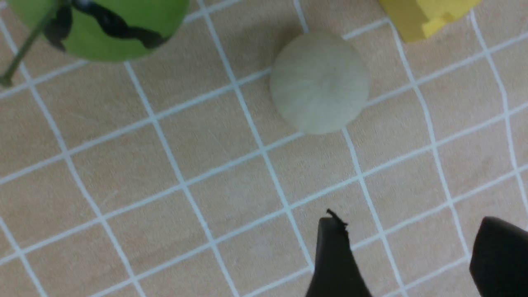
If this were one lens of a stereo pair, which would show the smaller disparity between left and right images: the bun or the green striped melon ball? Return JSON. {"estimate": "the bun"}
Does moving the green striped melon ball to the image centre require increasing its x-coordinate? Return JSON. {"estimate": "yes"}
Would a student be correct in claiming the camera is closer to the green striped melon ball than to the bun? Return JSON. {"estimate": "yes"}
If the bun is struck on the side facing toward the green striped melon ball, which way does it get knocked from the camera's view, left or right? Return JSON. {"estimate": "right"}
